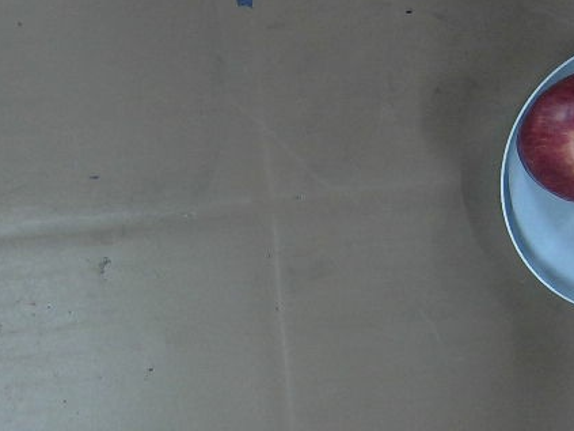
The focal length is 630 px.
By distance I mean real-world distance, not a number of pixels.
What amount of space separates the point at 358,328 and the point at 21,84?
28.8 cm

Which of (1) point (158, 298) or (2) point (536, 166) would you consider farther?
(1) point (158, 298)

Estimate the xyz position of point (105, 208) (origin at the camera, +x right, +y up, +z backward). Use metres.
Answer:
(-0.126, 0.005, -0.431)

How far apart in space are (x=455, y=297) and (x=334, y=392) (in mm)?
109

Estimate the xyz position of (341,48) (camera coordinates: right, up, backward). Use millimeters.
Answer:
(36, 112, -436)

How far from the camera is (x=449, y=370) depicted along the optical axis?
45.8cm

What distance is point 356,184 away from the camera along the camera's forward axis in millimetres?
443

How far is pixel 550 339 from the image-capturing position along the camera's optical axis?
0.462 m

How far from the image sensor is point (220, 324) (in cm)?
44.2

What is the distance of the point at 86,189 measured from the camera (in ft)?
1.406

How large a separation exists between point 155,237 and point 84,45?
0.137 meters

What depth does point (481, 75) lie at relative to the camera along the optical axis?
445mm

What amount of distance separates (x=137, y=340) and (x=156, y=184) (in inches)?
4.41

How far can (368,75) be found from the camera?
0.439 metres

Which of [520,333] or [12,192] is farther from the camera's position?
[520,333]

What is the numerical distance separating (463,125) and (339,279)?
5.27 inches

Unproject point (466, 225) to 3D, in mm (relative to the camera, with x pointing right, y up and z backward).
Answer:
(124, -7, -451)

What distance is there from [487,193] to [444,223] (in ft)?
0.117

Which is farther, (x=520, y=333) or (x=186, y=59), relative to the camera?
(x=520, y=333)

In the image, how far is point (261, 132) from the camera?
436 millimetres

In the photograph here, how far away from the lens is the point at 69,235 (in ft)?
1.410
